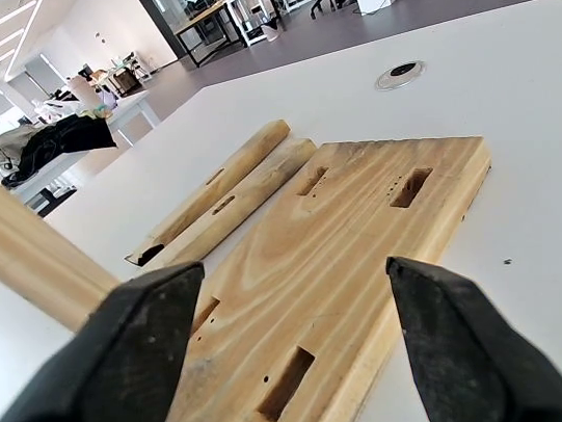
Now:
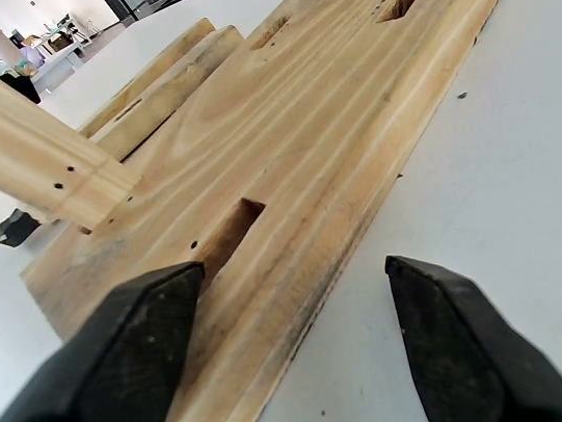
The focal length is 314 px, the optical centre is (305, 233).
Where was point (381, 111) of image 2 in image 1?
hidden
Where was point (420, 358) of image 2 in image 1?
on the gripper
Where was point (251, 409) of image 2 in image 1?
out of view
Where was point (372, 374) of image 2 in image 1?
out of view
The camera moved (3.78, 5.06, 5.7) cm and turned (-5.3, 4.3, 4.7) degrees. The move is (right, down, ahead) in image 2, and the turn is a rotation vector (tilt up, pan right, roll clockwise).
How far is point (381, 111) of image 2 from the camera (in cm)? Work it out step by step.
Same point in image 1: hidden, so can't triangulate
Depth by eye: about 12.0 cm
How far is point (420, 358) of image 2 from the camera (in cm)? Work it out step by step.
Same point in image 1: it moves with the camera, so can't triangulate
Depth by eye: about 7.7 cm
